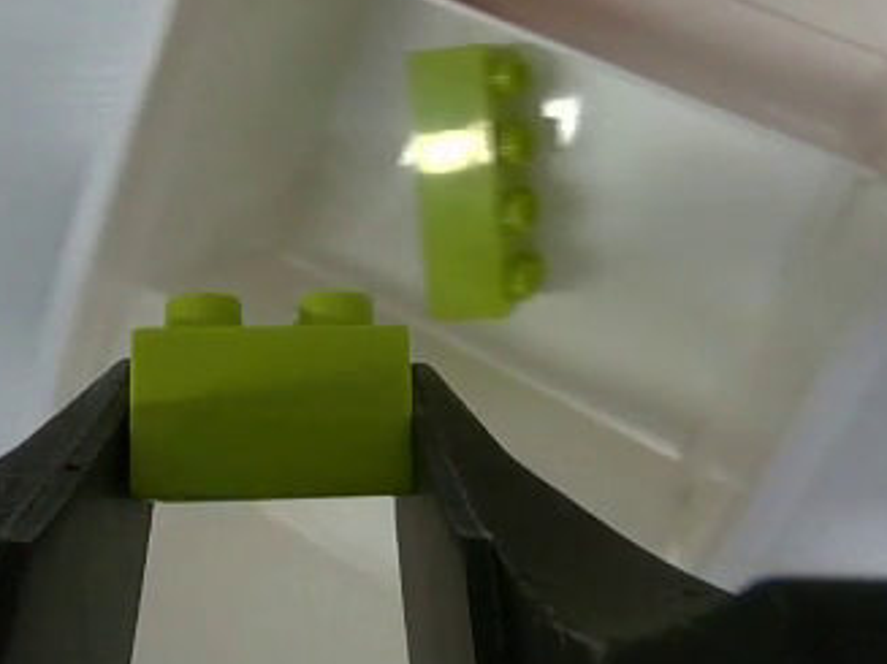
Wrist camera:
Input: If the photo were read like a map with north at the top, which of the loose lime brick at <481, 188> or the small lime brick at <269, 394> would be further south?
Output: The small lime brick.
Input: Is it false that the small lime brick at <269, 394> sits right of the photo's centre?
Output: Yes.
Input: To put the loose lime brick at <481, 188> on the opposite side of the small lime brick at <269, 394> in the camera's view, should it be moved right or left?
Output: Left.
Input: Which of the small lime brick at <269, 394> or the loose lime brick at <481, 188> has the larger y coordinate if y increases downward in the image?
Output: The small lime brick.
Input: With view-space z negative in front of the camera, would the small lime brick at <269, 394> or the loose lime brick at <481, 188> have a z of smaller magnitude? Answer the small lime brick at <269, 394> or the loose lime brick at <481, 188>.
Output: The small lime brick.
